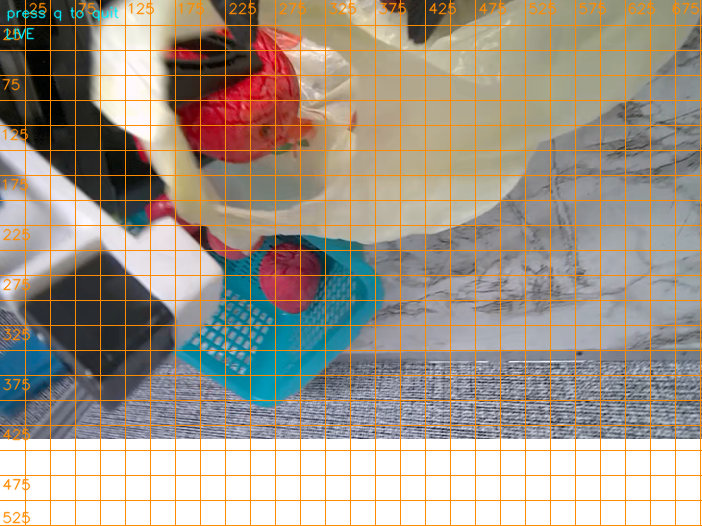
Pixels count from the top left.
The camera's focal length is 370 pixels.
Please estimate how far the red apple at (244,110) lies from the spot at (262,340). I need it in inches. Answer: About 14.3 inches.
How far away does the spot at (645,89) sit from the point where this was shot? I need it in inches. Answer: About 10.4 inches.
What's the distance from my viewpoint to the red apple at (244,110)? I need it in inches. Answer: About 6.1 inches.
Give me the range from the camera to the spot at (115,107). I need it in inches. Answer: About 4.1 inches.
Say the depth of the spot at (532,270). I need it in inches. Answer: About 13.9 inches.
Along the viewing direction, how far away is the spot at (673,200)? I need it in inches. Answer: About 11.5 inches.
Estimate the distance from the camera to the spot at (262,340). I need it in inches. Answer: About 18.1 inches.
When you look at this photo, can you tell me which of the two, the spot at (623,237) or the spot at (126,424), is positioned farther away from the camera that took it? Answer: The spot at (126,424).
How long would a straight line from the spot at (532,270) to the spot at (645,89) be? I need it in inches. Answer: About 6.3 inches.
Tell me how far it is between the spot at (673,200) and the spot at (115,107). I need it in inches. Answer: About 14.4 inches.
